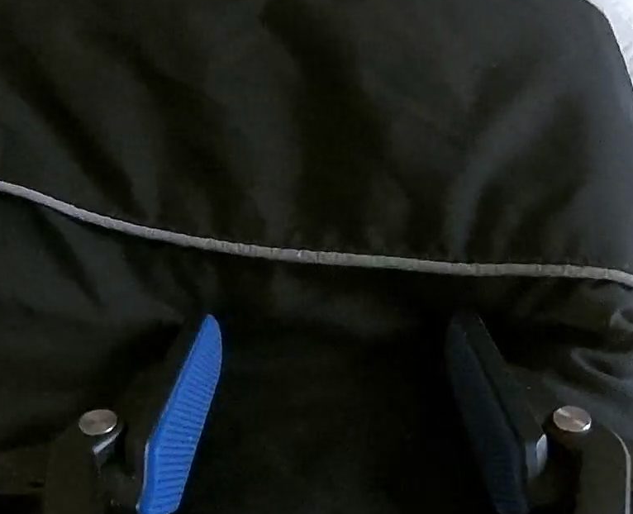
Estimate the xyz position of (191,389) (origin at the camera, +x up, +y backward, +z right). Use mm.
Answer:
(-28, -100, -26)

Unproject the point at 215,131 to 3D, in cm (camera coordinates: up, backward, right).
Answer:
(3.5, -13.7, -2.9)

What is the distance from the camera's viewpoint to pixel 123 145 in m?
0.135

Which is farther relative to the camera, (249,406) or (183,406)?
(249,406)

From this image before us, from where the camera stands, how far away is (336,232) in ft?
0.424

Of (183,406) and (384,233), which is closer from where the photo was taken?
(183,406)

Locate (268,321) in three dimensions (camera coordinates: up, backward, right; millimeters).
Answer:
(-17, -136, -13)

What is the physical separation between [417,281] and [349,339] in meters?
0.025

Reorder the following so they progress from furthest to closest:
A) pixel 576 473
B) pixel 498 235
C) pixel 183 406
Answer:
pixel 498 235
pixel 183 406
pixel 576 473

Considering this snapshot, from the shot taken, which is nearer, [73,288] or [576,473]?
[576,473]

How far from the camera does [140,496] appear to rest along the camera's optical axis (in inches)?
2.70

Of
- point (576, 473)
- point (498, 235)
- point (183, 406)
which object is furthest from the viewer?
point (498, 235)

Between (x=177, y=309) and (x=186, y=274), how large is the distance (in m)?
0.010

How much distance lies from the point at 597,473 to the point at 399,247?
0.075m

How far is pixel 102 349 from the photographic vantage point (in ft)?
0.421

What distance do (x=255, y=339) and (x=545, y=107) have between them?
11.1cm

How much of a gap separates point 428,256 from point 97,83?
111 mm

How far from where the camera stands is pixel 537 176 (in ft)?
0.433

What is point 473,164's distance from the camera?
0.132 metres

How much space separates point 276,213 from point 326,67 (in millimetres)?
48

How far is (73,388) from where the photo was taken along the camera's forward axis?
0.404 feet

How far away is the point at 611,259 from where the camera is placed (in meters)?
0.122

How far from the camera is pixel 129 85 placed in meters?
0.141
